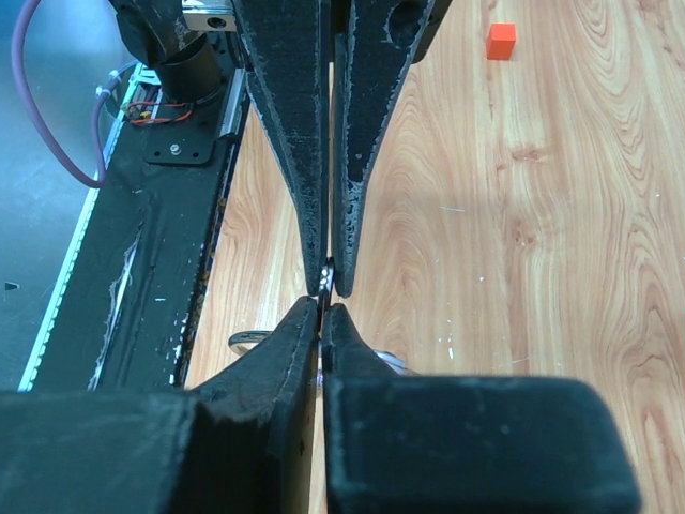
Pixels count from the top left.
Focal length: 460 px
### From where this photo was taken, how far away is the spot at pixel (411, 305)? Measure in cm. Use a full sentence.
Along the camera's viewing axis, the spot at pixel (411, 305) is 38.5 cm out.

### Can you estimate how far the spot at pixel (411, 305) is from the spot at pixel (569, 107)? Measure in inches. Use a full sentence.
The straight-line distance between the spot at pixel (569, 107) and the spot at pixel (411, 305) is 10.5 in.

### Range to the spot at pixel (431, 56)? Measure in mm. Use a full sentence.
Relative to the camera, the spot at pixel (431, 56) sits at a depth of 500 mm.

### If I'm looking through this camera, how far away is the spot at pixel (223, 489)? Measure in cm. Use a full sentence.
In camera coordinates, the spot at pixel (223, 489) has a depth of 4.5 cm.

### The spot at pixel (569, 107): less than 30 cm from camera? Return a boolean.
False

